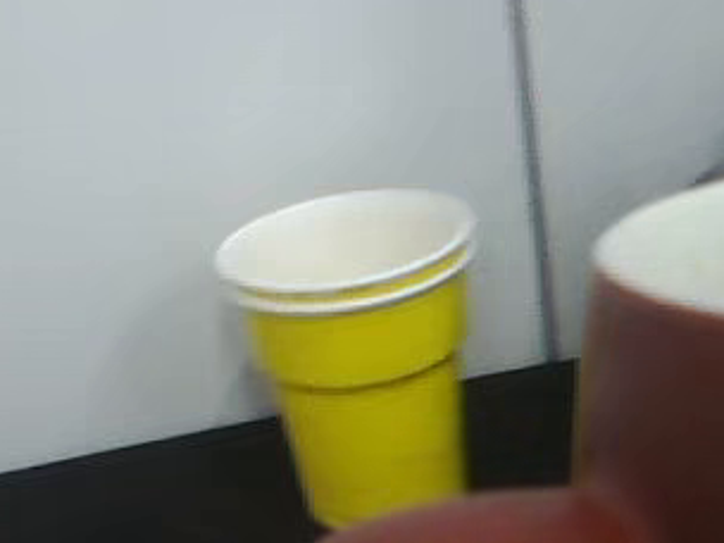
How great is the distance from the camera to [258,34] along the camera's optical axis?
1.229 feet

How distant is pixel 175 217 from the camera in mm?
389

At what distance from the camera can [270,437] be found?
39.6 centimetres

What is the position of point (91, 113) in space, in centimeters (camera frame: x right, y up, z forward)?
(-8.7, 5.1, 37.4)

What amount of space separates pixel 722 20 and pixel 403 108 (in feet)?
0.35

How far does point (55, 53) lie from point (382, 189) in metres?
0.12

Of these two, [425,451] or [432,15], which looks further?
[432,15]

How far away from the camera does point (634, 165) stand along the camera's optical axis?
0.41 metres

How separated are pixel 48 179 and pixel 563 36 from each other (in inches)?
6.81

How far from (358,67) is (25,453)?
0.18m

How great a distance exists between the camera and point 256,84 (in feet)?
1.24

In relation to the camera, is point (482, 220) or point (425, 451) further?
point (482, 220)

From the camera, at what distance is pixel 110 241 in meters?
0.39

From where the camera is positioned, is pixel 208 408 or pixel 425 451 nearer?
pixel 425 451

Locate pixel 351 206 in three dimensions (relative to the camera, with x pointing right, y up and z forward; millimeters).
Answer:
(-3, 20, 369)

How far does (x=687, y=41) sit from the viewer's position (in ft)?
1.31

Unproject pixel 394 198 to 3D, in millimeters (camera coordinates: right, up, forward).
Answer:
(10, 22, 366)

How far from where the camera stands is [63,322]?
394 mm

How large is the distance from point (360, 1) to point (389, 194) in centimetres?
6.2

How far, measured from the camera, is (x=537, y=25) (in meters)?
0.39

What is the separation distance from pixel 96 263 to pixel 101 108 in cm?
5.2
